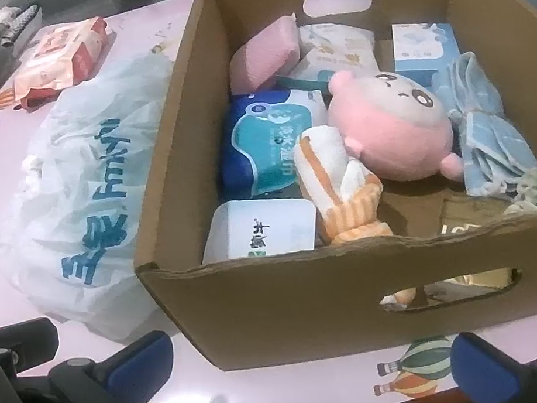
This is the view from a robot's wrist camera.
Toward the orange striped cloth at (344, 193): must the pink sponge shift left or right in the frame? right
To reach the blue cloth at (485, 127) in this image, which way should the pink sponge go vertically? down
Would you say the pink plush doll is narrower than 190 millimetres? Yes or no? Yes
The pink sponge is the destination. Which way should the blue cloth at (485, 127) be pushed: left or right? left
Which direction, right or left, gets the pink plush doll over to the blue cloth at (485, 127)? right
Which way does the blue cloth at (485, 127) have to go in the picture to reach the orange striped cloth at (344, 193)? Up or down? down
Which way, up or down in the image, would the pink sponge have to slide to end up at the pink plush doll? down
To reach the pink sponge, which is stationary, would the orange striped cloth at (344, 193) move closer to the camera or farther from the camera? farther
